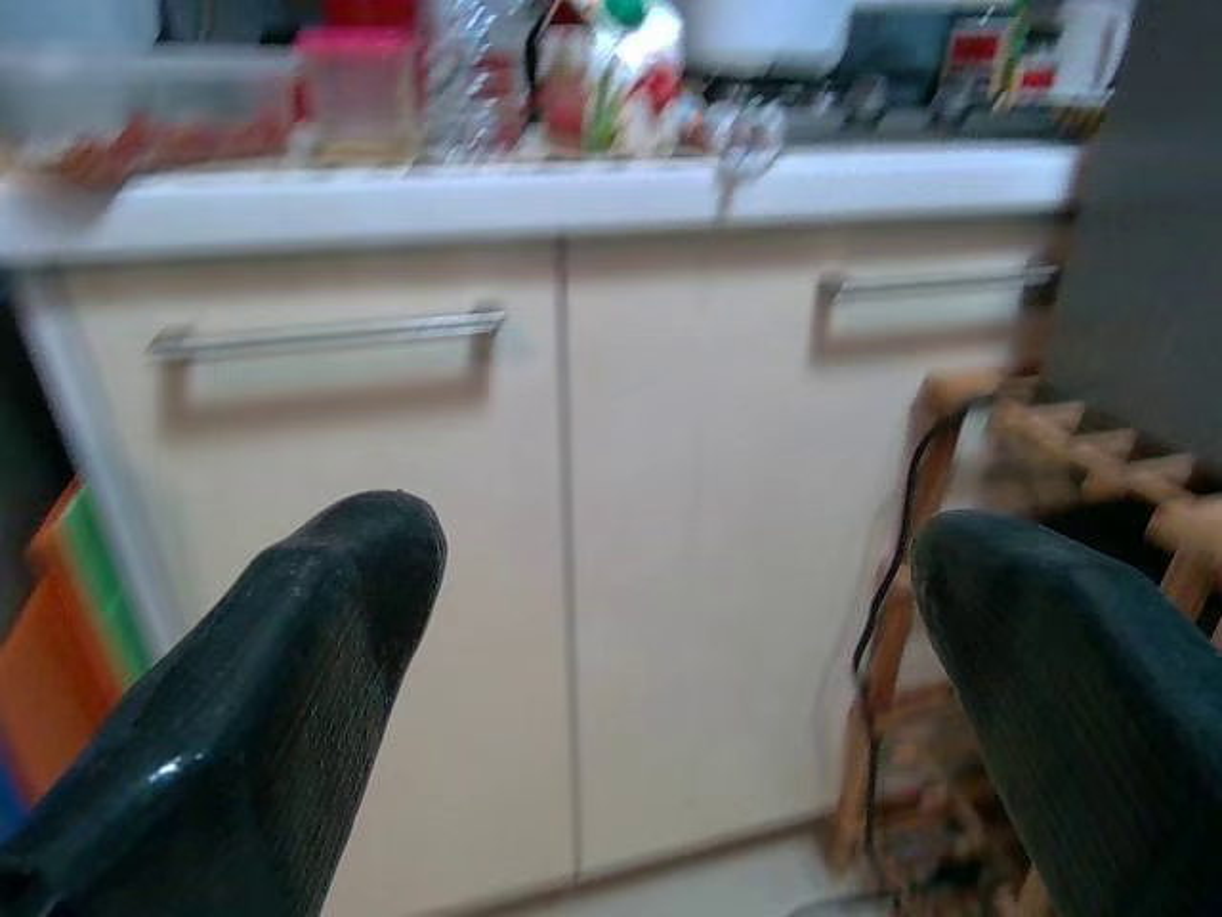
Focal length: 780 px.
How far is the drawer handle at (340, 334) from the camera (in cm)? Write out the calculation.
Physical span ≈ 21.3 cm
Edge pixels: (147, 347), (503, 324)
Span in pixels = √((503 − 147)² + (347 − 324)²) = 357 px
Distance = focal length × physical span / span in pixels = 780 × 21.3 / 357 = 46.5 cm
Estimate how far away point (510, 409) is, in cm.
53.9
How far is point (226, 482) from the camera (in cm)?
51.4
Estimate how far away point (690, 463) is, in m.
0.599
